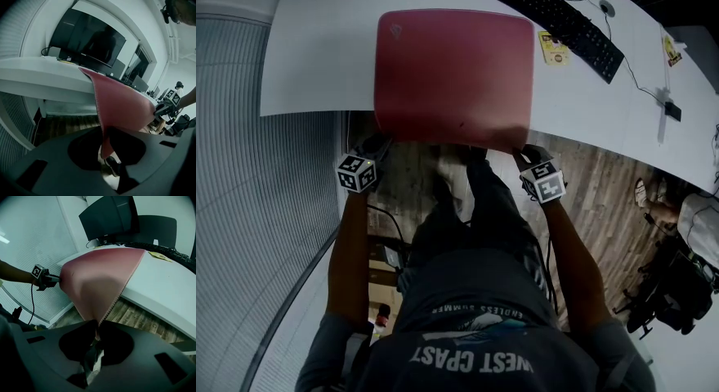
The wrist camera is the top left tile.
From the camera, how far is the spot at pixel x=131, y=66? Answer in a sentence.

It's 1116 millimetres away.

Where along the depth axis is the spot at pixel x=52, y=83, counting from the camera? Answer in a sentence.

That's 85 millimetres.

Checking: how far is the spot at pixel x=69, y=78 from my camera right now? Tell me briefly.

Somewhere near 92 millimetres.

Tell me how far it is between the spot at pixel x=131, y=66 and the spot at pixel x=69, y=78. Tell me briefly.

Straight line: 1489 millimetres.

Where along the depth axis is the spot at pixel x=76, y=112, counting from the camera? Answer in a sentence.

The camera is 900 millimetres from the spot at pixel x=76, y=112.

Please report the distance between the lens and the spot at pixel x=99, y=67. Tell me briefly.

Approximately 641 millimetres.

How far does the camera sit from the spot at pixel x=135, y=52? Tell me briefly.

Maybe 932 millimetres.

